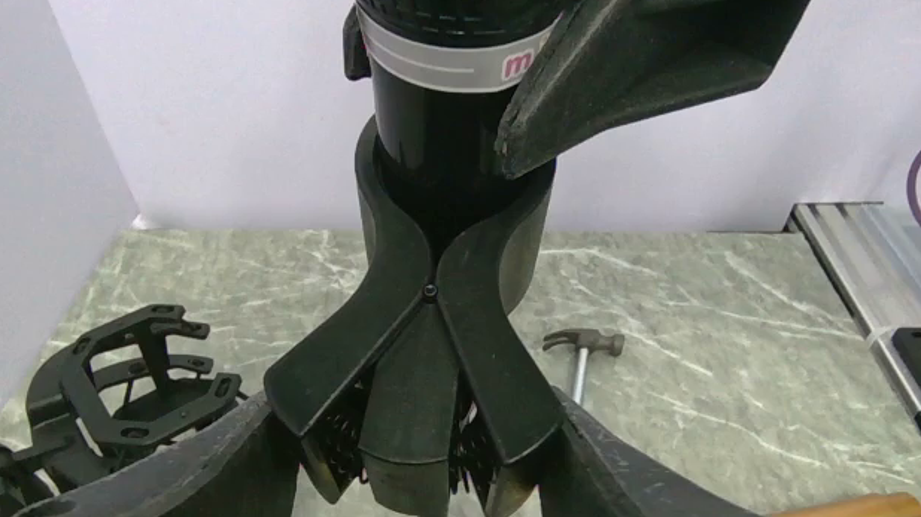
estimated depth of the hammer at pixel x=583, y=338 (inches):
21
the hammer at pixel x=583, y=338 offset left or right (inches; positive means right):
+4
